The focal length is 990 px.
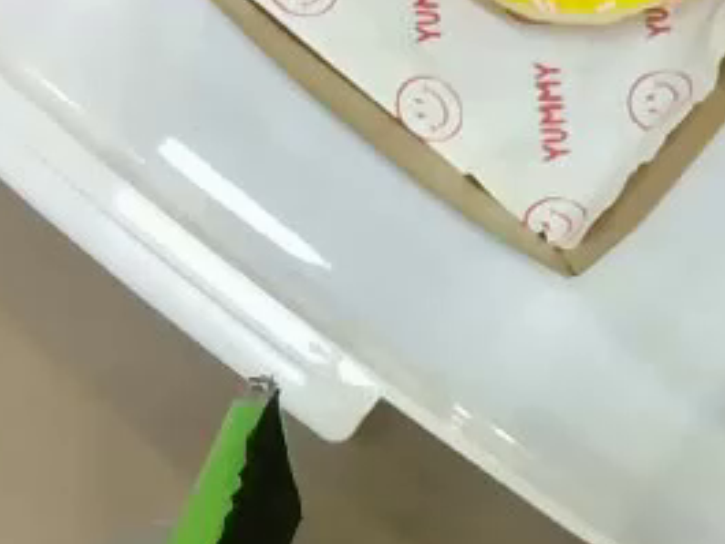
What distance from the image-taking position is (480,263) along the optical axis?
247 mm

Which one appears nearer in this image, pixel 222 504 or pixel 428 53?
pixel 222 504

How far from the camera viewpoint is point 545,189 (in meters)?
0.246

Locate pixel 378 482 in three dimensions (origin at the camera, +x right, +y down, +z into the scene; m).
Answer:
(0.003, 0.054, 0.252)

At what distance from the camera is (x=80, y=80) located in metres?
0.250

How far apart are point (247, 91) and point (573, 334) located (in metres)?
0.103

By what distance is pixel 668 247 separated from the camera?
24.4cm

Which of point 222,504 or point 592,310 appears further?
point 592,310

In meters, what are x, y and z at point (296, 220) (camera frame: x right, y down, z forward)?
(-0.017, -0.013, 0.249)

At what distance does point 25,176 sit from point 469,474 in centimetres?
13.3

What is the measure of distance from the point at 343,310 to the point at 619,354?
70 mm

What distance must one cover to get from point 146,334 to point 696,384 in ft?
0.466

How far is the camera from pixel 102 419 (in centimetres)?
25.6

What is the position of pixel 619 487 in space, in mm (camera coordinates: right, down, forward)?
(63, 55, 240)

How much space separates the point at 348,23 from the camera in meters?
0.249

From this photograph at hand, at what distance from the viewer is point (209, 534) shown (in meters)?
0.115

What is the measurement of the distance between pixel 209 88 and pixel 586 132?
98 millimetres

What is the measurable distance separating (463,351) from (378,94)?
6.8 cm

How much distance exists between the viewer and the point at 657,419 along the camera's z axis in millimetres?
242

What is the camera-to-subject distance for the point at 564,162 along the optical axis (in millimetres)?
246

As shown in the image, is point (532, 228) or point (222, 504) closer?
point (222, 504)
